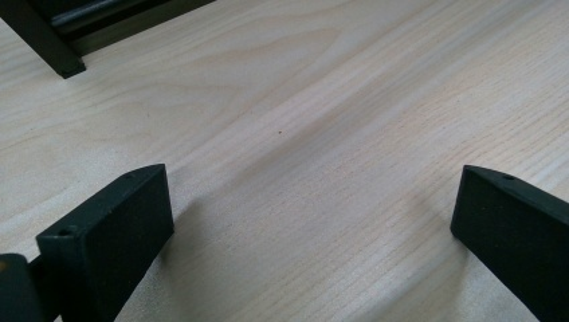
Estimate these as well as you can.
**Question:** Farther one, the spot at pixel column 200, row 195 or the spot at pixel column 354, row 31?
**Answer:** the spot at pixel column 354, row 31

**Question:** How far does the spot at pixel column 200, row 195 sit from the spot at pixel column 440, row 114? No need to be exact.
**Answer:** approximately 15cm

**Question:** Could you check if the spot at pixel column 26, row 116 is closer to the camera than 39cm?
**Answer:** yes

**Question:** For this image, determine the depth of the spot at pixel column 309, row 247. No need to be exact.
**Answer:** approximately 15cm

**Question:** what is distance of the spot at pixel column 270, row 52 to the camera
No need to be exact.
**Answer:** approximately 21cm

**Question:** For this image, determine the depth of the spot at pixel column 427, row 263. No need to be exact.
**Answer:** approximately 14cm

**Question:** Tell me how far into the scene the spot at pixel column 440, row 114 sits, measured from the camera. No need to be exact.
**Answer:** approximately 18cm

